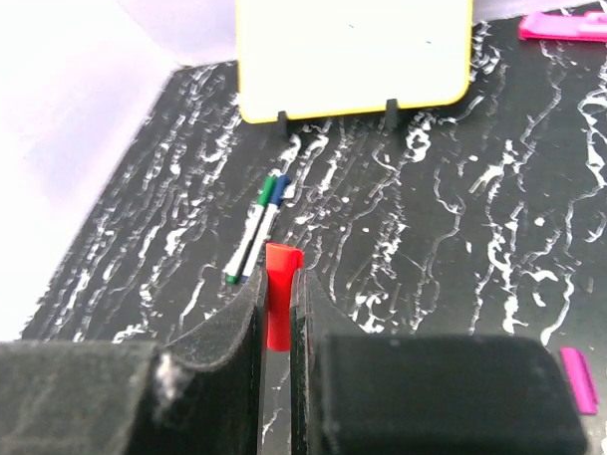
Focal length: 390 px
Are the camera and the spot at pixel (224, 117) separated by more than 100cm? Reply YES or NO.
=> NO
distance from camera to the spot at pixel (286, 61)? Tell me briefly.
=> About 49.7cm.
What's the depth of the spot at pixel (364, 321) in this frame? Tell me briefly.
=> Roughly 35.8cm from the viewpoint.
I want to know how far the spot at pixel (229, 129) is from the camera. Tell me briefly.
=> I'd say 60.6cm.
